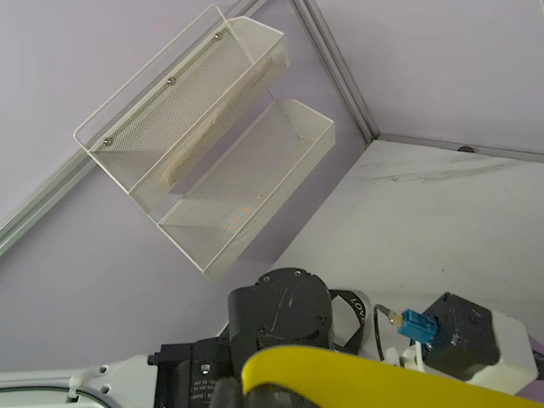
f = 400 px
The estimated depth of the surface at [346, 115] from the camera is 91cm.
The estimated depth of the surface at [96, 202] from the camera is 64cm.
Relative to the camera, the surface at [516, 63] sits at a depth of 59cm.
